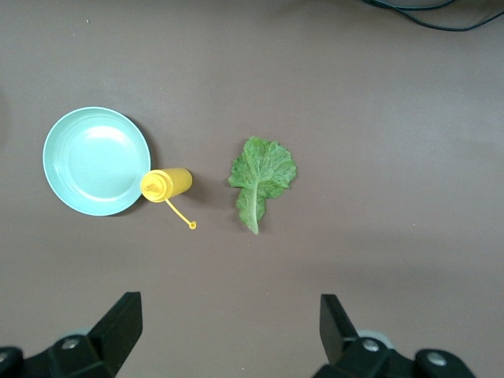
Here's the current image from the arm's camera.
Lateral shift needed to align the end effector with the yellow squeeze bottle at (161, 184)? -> 11.6cm left
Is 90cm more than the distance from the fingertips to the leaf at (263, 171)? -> Yes
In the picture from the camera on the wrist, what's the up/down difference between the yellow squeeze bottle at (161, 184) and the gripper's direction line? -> 3.7cm up
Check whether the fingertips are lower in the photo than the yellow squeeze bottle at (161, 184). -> Yes
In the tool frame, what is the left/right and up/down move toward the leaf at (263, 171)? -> 3.2cm right, 4.8cm up
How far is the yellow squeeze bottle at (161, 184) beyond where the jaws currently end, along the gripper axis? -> 27.0cm
